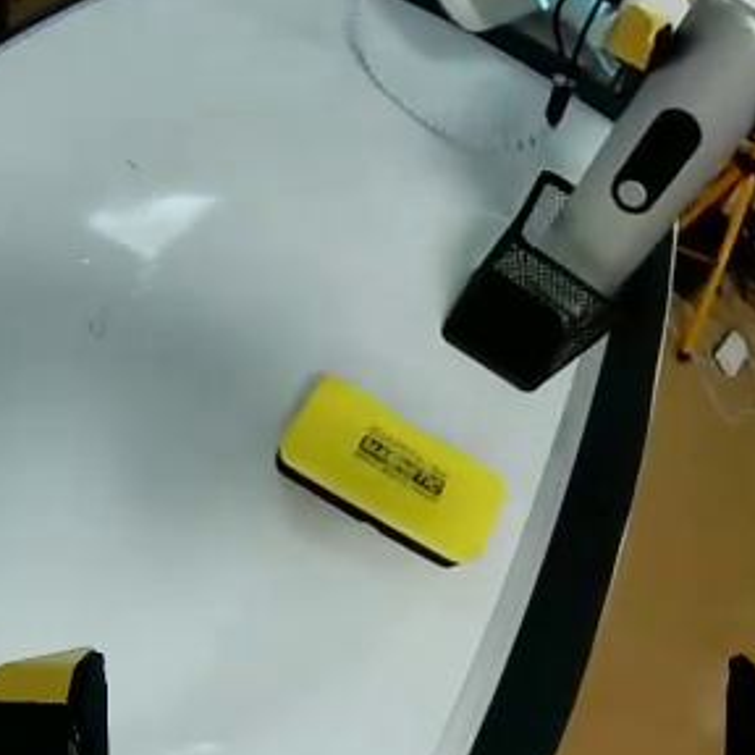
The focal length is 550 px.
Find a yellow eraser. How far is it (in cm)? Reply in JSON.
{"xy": [360, 457], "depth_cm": 26.2}
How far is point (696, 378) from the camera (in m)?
1.69
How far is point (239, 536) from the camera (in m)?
0.25
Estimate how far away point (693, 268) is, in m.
1.77
